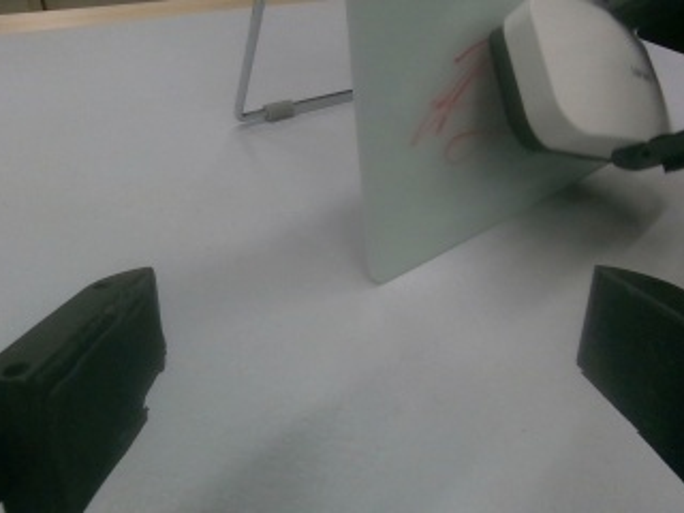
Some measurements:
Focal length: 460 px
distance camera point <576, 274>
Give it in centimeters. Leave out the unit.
22.3
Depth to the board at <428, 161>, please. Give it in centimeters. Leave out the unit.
19.2
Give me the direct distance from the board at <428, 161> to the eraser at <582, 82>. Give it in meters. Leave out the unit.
0.068
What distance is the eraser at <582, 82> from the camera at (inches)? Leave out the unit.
7.4
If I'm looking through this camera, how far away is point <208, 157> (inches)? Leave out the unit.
10.0
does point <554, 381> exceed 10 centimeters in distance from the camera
Yes.
